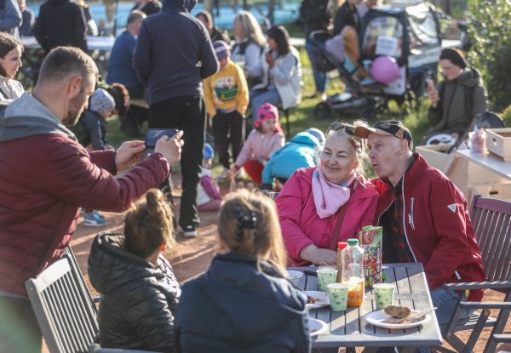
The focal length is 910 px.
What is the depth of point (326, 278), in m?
4.004
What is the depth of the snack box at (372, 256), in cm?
409.0
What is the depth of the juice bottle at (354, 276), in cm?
390.0
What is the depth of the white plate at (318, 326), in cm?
356.2
